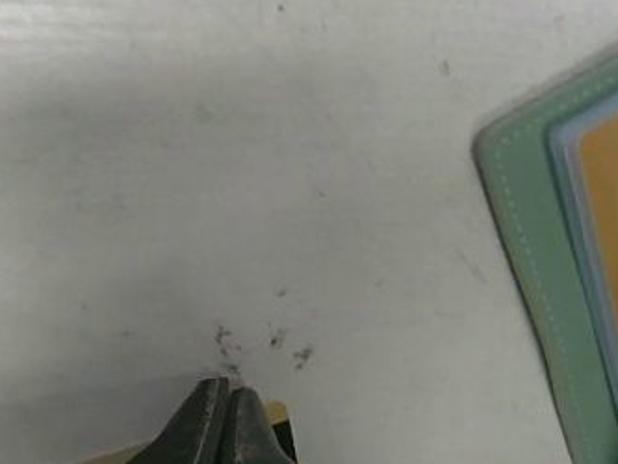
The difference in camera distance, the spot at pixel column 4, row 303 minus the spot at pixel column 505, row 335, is -44 mm.
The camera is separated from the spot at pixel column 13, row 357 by 131 mm.
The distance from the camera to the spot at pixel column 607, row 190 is 166 mm.
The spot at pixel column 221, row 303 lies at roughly 145 mm from the camera.
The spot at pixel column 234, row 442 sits 105 mm from the camera.
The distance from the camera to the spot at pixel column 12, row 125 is 125 mm.
